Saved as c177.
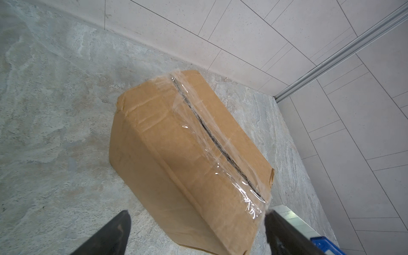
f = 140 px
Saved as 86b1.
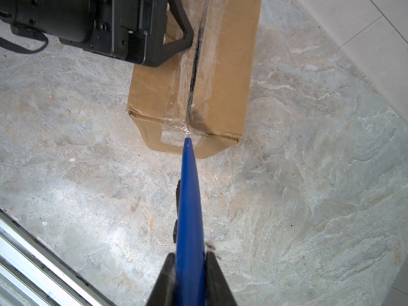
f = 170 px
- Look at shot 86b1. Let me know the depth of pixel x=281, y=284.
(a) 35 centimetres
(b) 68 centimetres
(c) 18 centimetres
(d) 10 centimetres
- a
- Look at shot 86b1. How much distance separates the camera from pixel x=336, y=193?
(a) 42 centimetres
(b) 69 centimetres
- a
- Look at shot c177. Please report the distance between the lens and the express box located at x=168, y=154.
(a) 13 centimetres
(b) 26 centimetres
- a
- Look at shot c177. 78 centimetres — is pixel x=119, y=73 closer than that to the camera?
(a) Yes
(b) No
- a
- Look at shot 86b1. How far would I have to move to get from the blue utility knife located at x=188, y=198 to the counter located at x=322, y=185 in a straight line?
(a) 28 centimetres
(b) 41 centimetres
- b
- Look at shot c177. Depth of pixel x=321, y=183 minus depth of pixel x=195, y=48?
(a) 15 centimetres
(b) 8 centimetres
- a
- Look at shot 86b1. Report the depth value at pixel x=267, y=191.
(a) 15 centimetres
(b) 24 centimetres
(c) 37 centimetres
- c
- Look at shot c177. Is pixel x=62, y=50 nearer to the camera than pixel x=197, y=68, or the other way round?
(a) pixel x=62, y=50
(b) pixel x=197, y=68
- a
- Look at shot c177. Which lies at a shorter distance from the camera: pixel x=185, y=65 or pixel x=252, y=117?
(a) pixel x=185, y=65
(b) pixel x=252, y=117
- a
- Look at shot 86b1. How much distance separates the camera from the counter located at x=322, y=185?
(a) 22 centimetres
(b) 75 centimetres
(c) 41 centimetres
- c
